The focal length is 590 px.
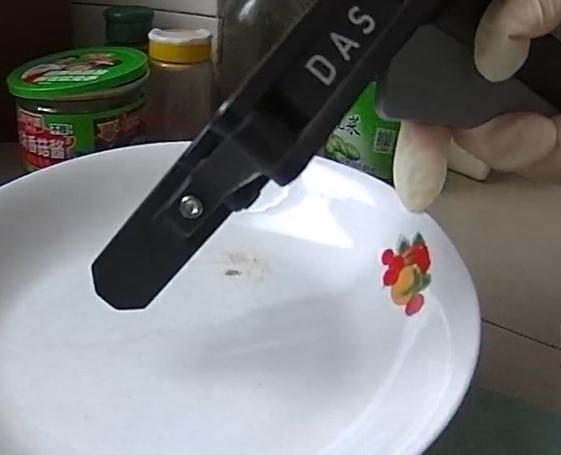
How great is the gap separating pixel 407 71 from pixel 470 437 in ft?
0.56

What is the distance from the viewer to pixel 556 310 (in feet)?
1.17

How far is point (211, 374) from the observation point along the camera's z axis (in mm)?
166

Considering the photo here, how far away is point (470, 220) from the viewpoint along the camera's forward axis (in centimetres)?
43.8

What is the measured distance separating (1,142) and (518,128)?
423 mm

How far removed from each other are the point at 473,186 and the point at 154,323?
0.38 meters

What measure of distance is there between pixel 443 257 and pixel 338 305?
0.122 feet

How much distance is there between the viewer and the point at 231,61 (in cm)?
45.1

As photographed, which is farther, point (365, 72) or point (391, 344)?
point (391, 344)

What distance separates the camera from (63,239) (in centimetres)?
20.3

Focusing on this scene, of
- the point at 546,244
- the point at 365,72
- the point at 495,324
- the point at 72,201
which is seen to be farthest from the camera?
the point at 546,244

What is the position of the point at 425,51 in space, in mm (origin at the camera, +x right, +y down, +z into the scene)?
(44, -52, 164)

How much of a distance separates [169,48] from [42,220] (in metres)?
0.26

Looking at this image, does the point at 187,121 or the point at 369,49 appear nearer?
the point at 369,49

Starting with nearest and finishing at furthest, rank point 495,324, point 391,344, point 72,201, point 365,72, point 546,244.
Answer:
point 365,72 → point 391,344 → point 72,201 → point 495,324 → point 546,244

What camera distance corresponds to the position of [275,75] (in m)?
0.11

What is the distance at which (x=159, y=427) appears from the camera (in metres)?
0.15

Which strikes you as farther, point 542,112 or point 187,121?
point 187,121

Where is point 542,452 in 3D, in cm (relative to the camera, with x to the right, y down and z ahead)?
(13.2, 10.1, 25.0)

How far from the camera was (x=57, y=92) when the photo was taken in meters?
0.36

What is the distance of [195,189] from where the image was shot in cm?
12.7

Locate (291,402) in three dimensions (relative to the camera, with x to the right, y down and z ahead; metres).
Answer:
(0.004, 0.046, 0.153)

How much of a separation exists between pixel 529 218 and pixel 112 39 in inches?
14.48
